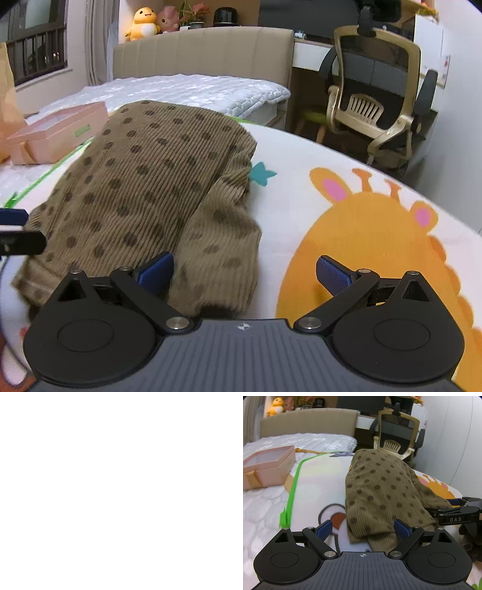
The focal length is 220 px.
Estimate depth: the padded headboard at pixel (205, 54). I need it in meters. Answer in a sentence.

Relative to the camera, the padded headboard at pixel (205, 54) sits at a depth of 1.167 m.

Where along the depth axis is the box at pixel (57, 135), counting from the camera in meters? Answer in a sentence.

The scene depth at the box at pixel (57, 135) is 0.287 m.

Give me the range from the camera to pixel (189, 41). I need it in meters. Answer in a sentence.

The z-distance from the camera to pixel (189, 41) is 1.149 m.

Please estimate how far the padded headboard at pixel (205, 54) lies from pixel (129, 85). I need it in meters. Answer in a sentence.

The real-world distance between the padded headboard at pixel (205, 54) and pixel (129, 85) is approximately 0.506 m.

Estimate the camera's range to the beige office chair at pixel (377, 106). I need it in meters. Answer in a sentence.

The camera is separated from the beige office chair at pixel (377, 106) by 0.832 m.

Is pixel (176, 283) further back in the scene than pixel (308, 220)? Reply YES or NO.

NO

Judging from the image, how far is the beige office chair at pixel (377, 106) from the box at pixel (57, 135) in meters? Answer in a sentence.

The straight-line distance between the beige office chair at pixel (377, 106) and the box at pixel (57, 135) is 1.139 m.

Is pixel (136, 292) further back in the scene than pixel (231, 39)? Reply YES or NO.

NO

